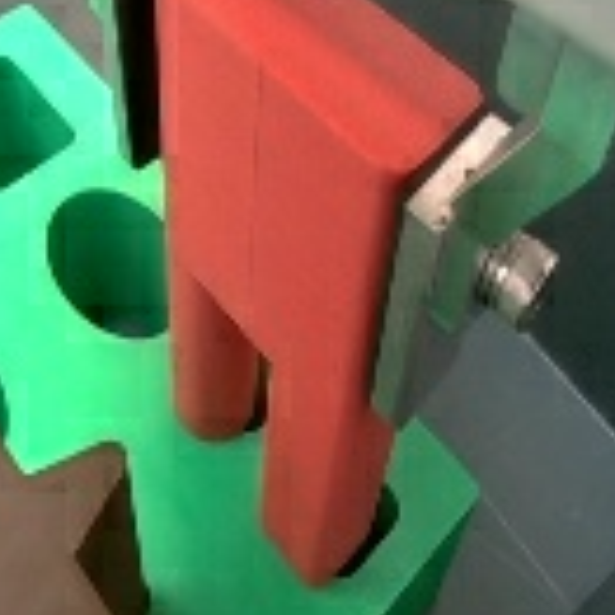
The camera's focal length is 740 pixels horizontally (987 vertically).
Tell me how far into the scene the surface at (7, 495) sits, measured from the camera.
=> 0.127 m
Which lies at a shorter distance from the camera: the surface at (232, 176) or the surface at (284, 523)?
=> the surface at (232, 176)
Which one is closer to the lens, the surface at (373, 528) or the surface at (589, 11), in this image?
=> the surface at (589, 11)
